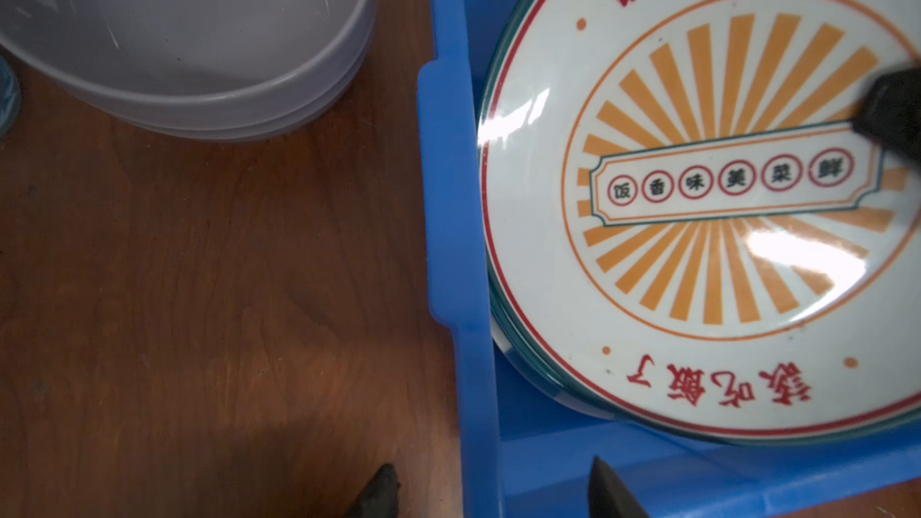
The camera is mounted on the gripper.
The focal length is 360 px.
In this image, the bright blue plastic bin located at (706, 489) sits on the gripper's right.
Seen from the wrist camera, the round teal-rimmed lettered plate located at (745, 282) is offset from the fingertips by 12 cm to the right.
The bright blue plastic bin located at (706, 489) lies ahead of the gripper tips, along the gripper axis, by 2 cm.
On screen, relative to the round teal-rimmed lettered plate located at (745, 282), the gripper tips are lower.
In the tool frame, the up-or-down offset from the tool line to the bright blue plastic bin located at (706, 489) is 4 cm down.
